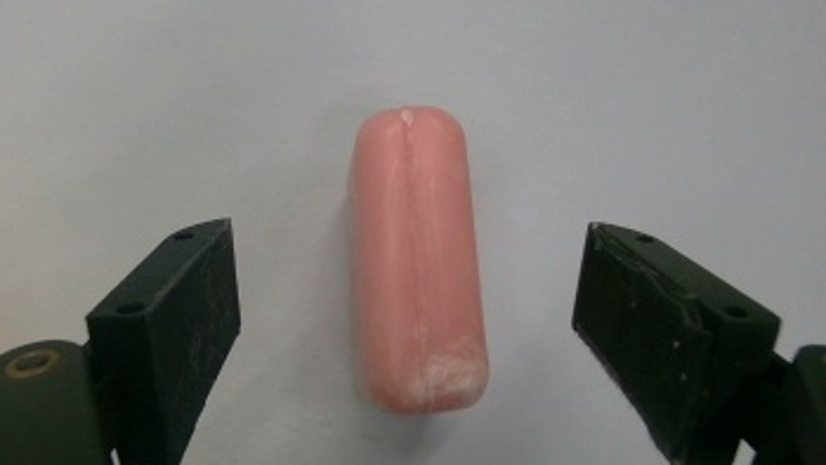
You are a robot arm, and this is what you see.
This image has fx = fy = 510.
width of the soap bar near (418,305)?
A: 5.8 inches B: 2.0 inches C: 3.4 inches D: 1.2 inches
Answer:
D
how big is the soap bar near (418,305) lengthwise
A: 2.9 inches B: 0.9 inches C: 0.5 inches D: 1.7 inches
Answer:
A
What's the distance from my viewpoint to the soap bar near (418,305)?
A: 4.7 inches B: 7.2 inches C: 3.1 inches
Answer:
A
